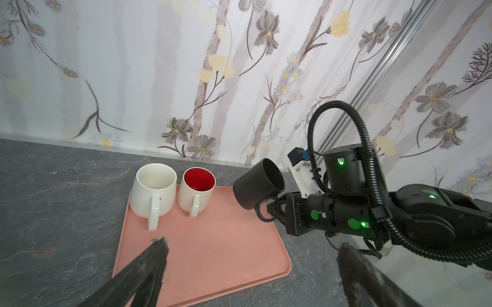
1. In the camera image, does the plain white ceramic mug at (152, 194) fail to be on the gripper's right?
yes
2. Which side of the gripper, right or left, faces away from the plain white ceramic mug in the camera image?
right
